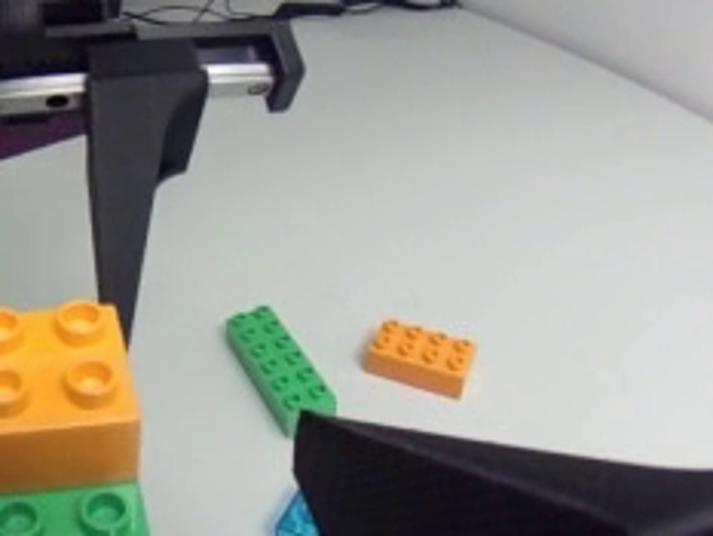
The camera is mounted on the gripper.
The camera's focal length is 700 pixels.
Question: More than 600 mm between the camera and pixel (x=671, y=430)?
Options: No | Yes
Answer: No

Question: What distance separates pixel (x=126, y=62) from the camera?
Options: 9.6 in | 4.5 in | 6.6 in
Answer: 6.6 in

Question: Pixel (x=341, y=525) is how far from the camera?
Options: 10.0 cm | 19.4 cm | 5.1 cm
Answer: 10.0 cm

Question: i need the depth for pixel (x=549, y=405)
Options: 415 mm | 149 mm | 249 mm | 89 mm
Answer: 415 mm

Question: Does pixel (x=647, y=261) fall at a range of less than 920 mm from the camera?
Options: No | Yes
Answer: Yes

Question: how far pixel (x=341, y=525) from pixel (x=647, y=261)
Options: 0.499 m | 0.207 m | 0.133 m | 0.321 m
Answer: 0.499 m

